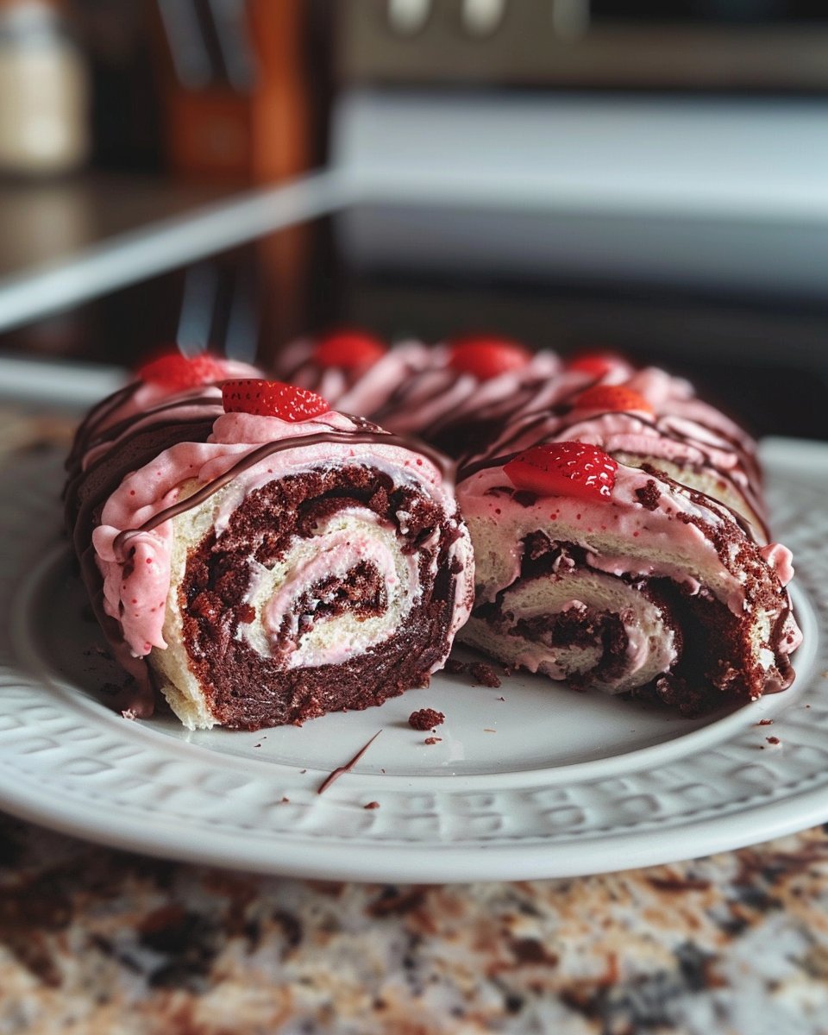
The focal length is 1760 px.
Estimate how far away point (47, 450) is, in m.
0.646
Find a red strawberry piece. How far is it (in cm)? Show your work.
Pixel: (563, 470)
Endpoints: (503, 467), (614, 473)
Size in the image = sqrt((614 - 503)**2 + (473 - 467)**2) = 111 px
Physical size ~ 3.1 cm
Depth = focal length * physical size / size in the image = 1760 * 3.1 / 111 = 49.2 cm
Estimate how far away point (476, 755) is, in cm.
47.2
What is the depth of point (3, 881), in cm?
40.9
